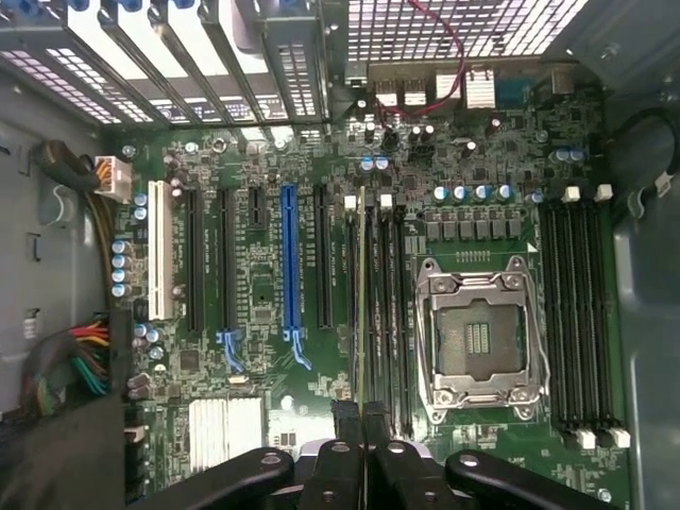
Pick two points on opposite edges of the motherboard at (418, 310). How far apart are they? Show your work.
True span ≈ 30.5 cm
Opposite edges: (135, 331), (616, 296)
Span in the image = √((616 - 135)² + (331 - 296)²) = 482 px
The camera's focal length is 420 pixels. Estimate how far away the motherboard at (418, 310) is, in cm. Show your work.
Depth = focal length × true span / span in the image = 420 × 30.5 / 482 = 26.6 cm
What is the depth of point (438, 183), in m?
0.271
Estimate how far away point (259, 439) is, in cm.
25.5
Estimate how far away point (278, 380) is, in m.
0.264
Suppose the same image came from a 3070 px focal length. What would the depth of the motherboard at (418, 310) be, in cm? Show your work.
Depth = focal length × true span / span in the image = 3070 × 30.5 / 482 = 194.3 cm
